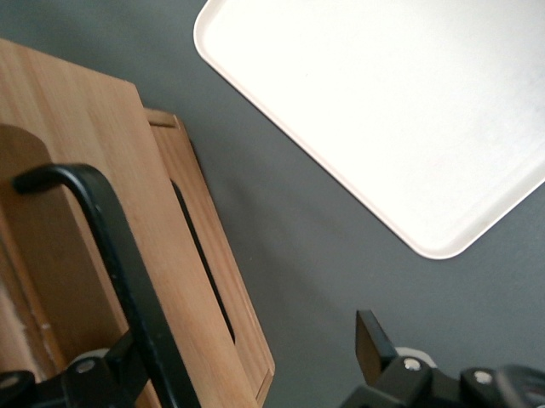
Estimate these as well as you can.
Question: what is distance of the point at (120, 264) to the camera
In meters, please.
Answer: around 0.107 meters

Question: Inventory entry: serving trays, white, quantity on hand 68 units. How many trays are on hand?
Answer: There are 68 units on hand.

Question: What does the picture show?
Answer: A wooden box-like object with dark slots and a white rounded-corner tray lie on a grey surface, with black gripper parts at the bottom edge.

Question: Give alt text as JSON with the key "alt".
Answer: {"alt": "Wrist camera view of a wooden object and a white tray on a grey surface, with black gripper parts in the foreground"}

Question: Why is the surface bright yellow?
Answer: The surface isn't yellow; it's dark grey.

